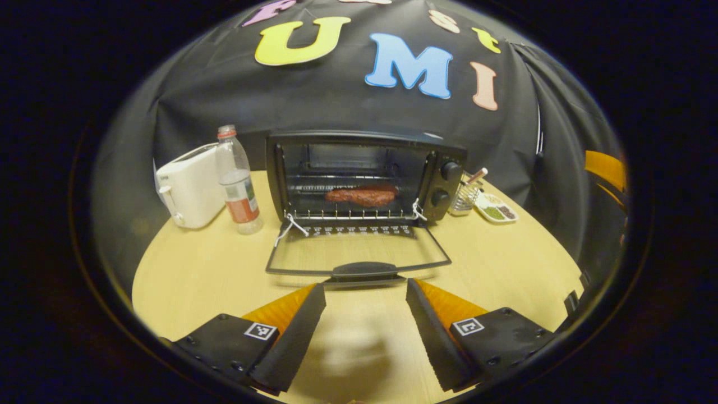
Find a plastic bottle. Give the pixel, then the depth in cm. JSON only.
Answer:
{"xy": [238, 183], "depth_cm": 26.0}

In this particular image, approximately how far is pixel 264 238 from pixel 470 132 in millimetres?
882

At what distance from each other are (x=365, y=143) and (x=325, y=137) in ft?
0.200

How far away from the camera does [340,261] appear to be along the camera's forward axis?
0.283m

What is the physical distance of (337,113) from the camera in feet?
1.727

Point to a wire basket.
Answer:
(465,197)

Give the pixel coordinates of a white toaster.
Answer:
(190,188)

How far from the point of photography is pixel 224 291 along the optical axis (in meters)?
0.195

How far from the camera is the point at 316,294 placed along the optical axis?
0.121 metres

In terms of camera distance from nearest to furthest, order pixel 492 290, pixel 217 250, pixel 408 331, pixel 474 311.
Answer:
1. pixel 474 311
2. pixel 408 331
3. pixel 492 290
4. pixel 217 250

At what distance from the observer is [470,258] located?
11.68 inches

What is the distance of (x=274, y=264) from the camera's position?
265 mm

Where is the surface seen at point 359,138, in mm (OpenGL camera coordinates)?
(1, 114, -248)

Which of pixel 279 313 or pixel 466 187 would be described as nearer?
pixel 279 313

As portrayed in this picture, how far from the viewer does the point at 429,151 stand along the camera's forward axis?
276 millimetres

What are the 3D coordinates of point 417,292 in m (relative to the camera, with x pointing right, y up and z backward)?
(0.044, -0.073, -0.116)

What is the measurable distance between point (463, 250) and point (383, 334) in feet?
0.815

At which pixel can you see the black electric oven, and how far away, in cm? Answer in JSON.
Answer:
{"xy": [437, 163], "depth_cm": 28.6}

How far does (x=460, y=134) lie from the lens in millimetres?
633

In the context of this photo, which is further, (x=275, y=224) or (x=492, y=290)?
(x=275, y=224)

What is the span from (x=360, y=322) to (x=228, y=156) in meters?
0.345
